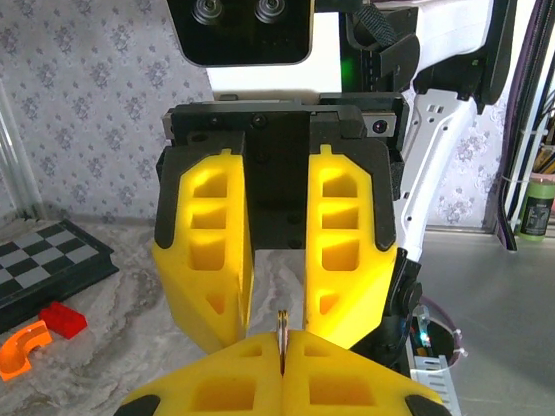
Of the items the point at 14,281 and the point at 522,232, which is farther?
the point at 522,232

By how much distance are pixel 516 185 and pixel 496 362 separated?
340mm

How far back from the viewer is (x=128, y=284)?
0.642 metres

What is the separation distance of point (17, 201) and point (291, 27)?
97.0cm

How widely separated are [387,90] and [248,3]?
6.37 inches

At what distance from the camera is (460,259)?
682mm

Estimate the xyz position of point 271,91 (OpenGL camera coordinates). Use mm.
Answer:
(-3, 50, -168)

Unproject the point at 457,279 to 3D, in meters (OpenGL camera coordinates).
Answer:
(0.292, -0.116, -0.634)

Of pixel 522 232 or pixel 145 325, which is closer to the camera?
pixel 145 325

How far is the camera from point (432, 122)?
424 mm

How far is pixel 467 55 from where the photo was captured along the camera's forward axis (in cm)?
41.1

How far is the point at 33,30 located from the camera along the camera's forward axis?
0.731 m

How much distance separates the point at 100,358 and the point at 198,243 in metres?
0.481

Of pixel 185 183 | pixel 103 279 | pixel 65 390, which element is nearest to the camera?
pixel 185 183

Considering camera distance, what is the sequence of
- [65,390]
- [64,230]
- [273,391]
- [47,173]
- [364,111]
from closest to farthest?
[273,391]
[364,111]
[65,390]
[64,230]
[47,173]

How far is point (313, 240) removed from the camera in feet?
0.367

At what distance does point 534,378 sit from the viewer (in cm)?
46.6

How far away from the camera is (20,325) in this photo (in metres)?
0.563

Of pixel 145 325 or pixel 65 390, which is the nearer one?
pixel 65 390

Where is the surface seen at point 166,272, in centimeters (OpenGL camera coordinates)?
(-3.1, -1.8, -10.9)

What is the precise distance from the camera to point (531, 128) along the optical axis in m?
0.642

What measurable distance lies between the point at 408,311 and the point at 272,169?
34.6 cm

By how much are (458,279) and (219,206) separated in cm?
61.2
